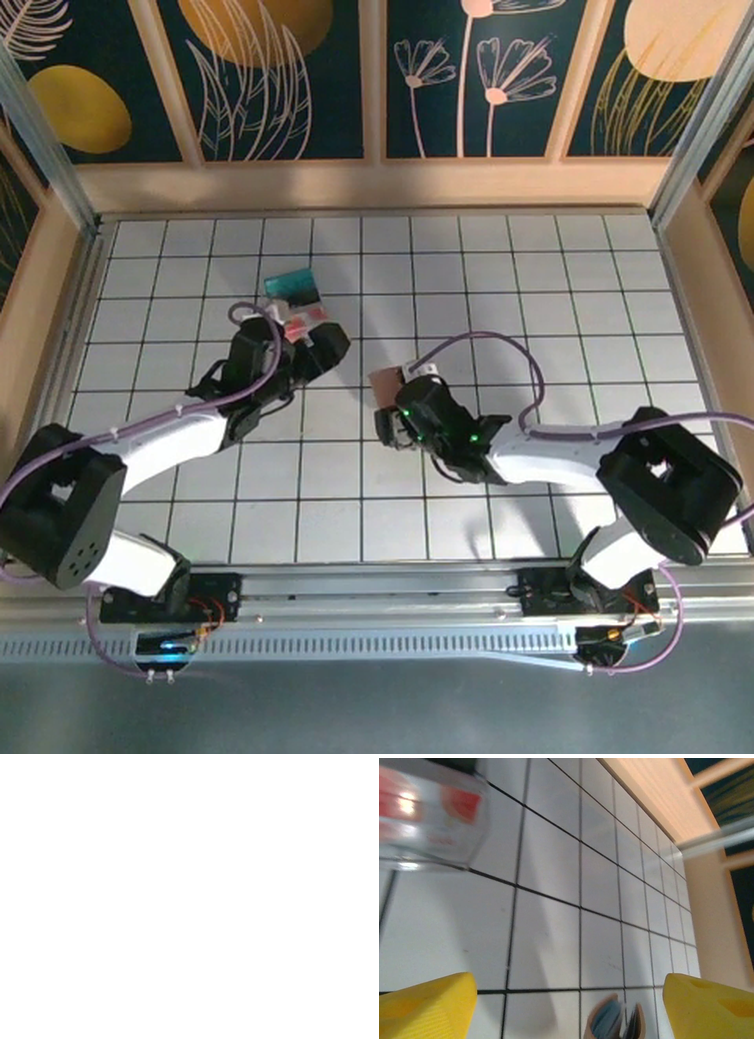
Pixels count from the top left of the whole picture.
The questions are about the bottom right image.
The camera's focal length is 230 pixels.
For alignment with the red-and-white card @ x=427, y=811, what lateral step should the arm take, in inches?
3.5 in to the left
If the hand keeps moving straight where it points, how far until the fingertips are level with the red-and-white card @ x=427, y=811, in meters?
0.084 m
